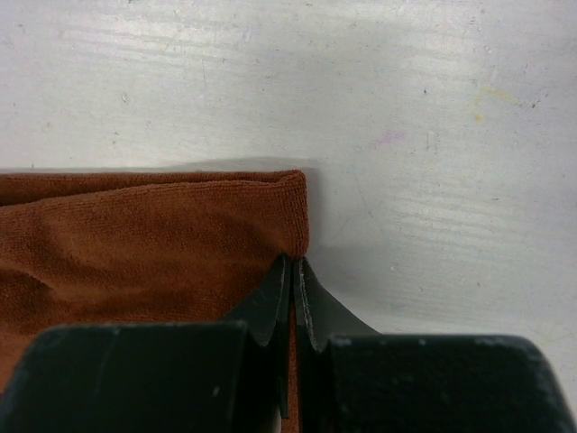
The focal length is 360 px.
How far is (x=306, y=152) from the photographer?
133 mm

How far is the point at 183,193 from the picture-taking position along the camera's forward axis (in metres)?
0.138

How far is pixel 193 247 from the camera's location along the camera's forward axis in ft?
0.477

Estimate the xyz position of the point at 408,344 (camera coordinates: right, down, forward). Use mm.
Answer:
(10, 11, 33)

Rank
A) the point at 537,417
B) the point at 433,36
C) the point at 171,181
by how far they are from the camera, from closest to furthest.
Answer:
the point at 537,417
the point at 433,36
the point at 171,181

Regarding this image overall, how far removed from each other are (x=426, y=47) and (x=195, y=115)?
0.085 m

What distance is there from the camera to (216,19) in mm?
120

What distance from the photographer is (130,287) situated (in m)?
0.155

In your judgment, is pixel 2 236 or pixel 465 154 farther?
pixel 2 236

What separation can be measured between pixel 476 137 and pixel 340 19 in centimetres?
6.1

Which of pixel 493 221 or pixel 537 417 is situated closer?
pixel 537 417

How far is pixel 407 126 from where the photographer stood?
0.408 ft

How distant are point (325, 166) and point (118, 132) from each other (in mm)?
84

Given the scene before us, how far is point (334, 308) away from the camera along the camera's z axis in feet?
0.297

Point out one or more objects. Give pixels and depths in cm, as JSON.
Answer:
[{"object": "brown towel", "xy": [135, 244], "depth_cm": 14.5}]

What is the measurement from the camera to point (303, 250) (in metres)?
0.143

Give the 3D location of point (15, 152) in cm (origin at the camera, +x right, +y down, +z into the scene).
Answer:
(-12.2, -3.0, 15.2)

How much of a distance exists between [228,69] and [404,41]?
0.199 feet
